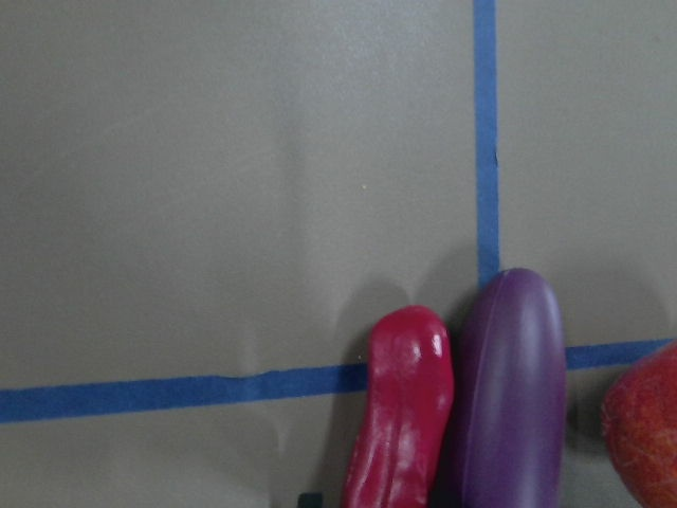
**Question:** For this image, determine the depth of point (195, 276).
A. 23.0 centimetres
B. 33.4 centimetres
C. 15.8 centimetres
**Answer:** C

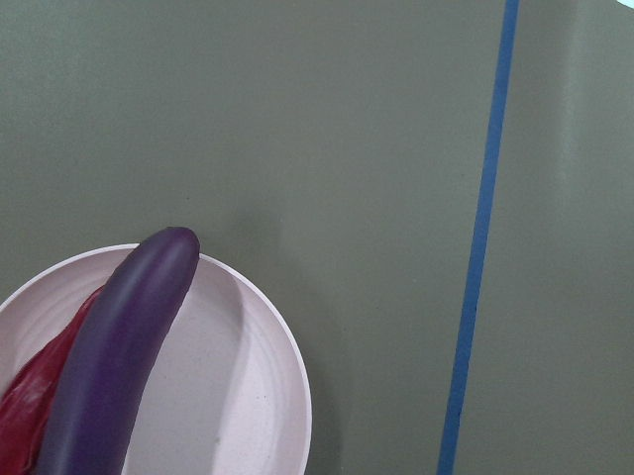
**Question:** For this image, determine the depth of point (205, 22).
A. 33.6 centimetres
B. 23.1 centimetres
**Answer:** A

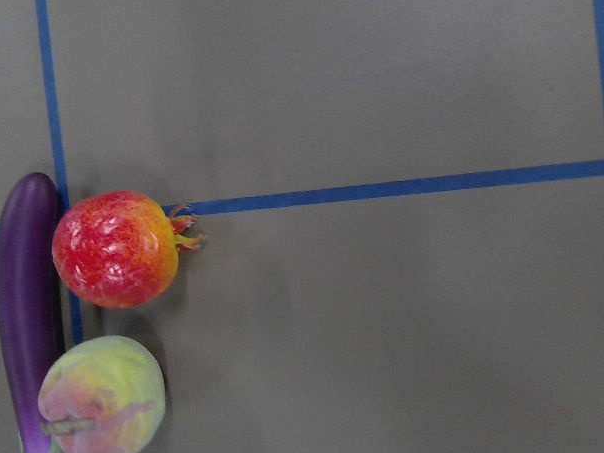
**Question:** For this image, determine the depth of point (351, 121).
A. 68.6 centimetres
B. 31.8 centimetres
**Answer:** B

